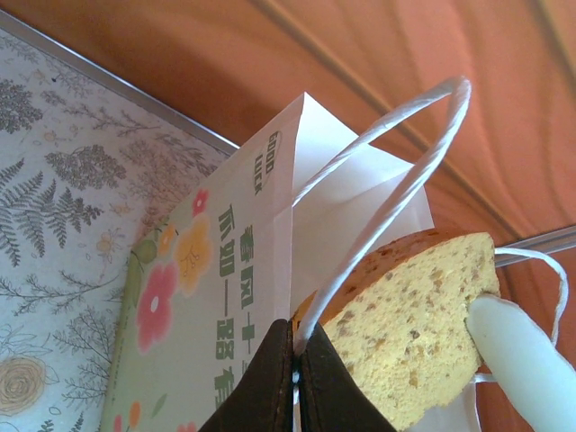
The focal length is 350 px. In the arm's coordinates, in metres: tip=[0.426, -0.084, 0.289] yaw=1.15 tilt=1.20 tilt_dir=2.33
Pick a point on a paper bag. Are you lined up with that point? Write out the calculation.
Paper bag: at (229, 265)
Going straight down, the gripper lands at: (41, 403)
Error right in the picture ≈ 0.031 m
Error up in the picture ≈ 0.059 m
Picture right, in the arm's axes = (cos(yaw), sin(yaw)) = (cos(1.15), sin(1.15)) = (0.408, 0.913)
Picture up, in the arm's axes = (-sin(yaw), cos(yaw)) = (-0.913, 0.408)
Move = error right × picture right + error up × picture up = 0.031 × (0.408, 0.913) + 0.059 × (-0.913, 0.408) = (-0.041, 0.052) m
New position = tip + move = (0.426, -0.084) + (-0.041, 0.052) = (0.385, -0.032) m
Distance to move = √((-0.041)² + 0.052²) = 0.066 m
Lined up (within 0.02 m)? 0.066 ≥ 0.02, so no
